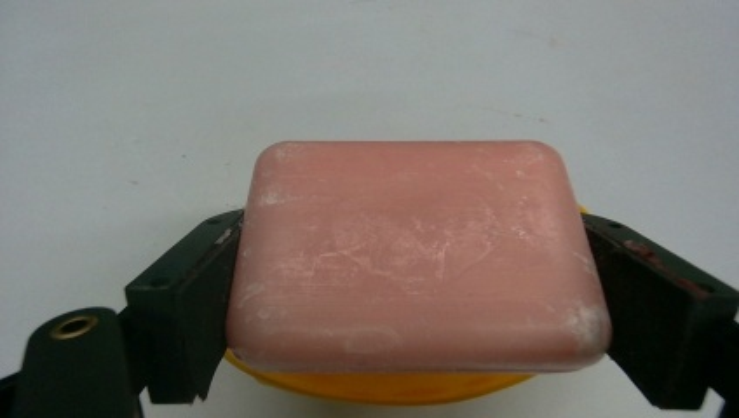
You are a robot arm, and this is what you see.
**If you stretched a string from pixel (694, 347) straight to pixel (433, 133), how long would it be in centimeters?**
16.0

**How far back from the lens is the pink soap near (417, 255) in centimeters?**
7.6

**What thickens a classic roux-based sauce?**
Flour cooked in fat

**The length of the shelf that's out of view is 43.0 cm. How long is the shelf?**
43.0 cm

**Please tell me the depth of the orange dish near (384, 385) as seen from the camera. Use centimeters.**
10.9

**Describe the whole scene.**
A pink, rounded rectangular block that looks like a bar of soap sits between two dark gripper jaws. Part of a yellow-orange object shows beneath it. The background is a plain, pale surface with a few small marks.

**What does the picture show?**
It shows a pink bar, likely soap, between dark gripper jaws above a yellow-orange object on a pale surface.

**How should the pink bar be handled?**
Grip it gently but securely by its sides, as it could be slippery if wet.

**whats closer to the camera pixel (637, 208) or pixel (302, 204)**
pixel (302, 204)

